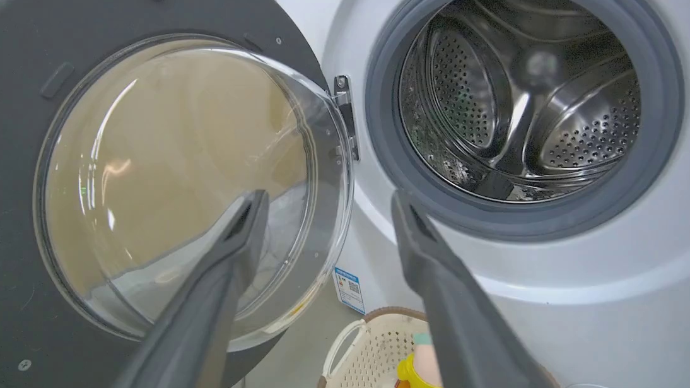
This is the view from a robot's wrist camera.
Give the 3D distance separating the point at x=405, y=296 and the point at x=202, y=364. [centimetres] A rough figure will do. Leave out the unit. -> 57
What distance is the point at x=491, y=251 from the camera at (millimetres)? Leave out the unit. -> 454
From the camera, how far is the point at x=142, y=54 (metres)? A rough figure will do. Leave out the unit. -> 0.31
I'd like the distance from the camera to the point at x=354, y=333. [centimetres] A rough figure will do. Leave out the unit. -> 56
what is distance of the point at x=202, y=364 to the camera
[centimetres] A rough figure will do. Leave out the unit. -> 6
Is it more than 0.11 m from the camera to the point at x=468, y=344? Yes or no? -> No
